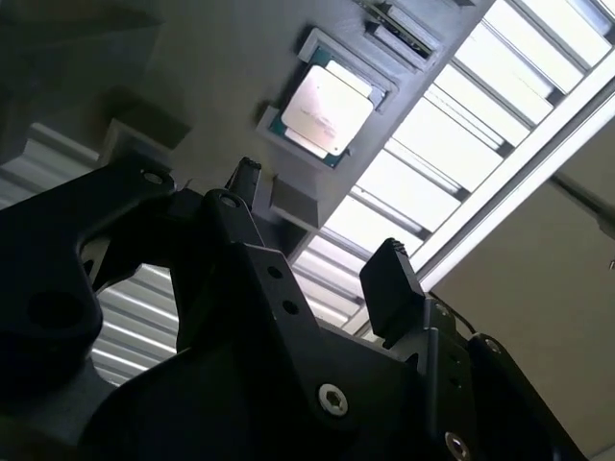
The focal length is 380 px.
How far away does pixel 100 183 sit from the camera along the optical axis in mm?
89

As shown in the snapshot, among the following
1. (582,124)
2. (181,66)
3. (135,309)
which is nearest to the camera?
(181,66)

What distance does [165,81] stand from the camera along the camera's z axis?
21.8cm

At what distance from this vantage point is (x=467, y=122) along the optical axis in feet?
0.791

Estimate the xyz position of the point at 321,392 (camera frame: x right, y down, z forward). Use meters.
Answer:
(0.002, 0.026, 0.062)

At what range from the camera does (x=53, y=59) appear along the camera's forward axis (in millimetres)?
114

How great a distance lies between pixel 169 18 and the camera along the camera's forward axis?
0.661 ft

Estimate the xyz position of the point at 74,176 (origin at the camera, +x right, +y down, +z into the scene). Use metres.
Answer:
(-0.158, -0.037, 0.257)

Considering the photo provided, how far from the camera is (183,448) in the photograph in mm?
54

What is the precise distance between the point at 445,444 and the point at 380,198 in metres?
0.213

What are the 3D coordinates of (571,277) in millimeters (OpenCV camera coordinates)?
(897, 160, 1275)

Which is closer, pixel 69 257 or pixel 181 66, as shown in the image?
pixel 69 257

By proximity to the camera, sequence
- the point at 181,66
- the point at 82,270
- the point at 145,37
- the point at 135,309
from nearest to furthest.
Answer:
the point at 82,270, the point at 145,37, the point at 181,66, the point at 135,309

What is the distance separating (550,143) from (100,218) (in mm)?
271

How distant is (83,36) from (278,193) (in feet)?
0.424

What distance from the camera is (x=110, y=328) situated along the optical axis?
1.091ft

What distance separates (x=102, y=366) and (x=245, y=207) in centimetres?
33.7

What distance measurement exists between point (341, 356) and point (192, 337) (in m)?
0.035

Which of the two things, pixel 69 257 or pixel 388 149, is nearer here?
pixel 69 257

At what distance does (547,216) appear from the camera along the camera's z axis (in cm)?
114.4

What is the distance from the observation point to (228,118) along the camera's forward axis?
0.755 feet

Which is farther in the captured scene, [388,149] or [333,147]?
[388,149]

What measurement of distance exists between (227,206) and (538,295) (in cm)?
149.1
